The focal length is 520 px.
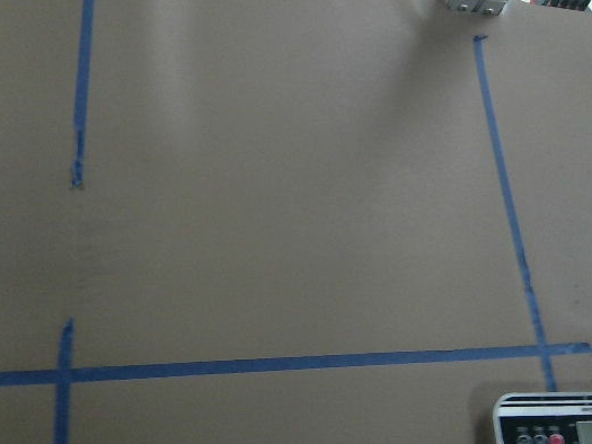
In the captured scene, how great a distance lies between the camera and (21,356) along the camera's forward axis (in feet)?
1.264

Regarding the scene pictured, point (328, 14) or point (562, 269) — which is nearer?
point (562, 269)

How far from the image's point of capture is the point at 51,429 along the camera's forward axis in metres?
0.373

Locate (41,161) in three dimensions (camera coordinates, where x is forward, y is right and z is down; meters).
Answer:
(0.435, -0.207, -0.049)

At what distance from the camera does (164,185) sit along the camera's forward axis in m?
0.449

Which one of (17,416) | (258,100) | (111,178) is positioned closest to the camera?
(17,416)

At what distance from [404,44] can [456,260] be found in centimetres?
23.7

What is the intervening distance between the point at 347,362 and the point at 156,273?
0.171 m

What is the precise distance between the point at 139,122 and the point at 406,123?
0.829 ft

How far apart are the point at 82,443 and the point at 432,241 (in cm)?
32.7

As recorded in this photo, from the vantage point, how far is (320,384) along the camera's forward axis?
0.419 meters

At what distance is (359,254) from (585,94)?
1.129 ft

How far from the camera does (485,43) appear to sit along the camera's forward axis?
0.575m

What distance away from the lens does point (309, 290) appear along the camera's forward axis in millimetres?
443

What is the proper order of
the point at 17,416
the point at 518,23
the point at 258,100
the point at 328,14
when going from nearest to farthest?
the point at 17,416, the point at 258,100, the point at 328,14, the point at 518,23

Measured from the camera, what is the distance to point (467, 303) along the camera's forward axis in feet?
1.533

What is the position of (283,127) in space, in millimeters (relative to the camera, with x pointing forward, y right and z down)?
(490, -11, -88)

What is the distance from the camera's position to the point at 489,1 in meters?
0.568

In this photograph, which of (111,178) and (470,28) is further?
(470,28)

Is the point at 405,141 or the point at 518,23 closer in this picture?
the point at 405,141

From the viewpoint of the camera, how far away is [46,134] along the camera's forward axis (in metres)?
0.444

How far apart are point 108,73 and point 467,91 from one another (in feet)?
1.162

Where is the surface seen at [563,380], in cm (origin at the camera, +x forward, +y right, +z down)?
(46.1, 24.1, 14.3)
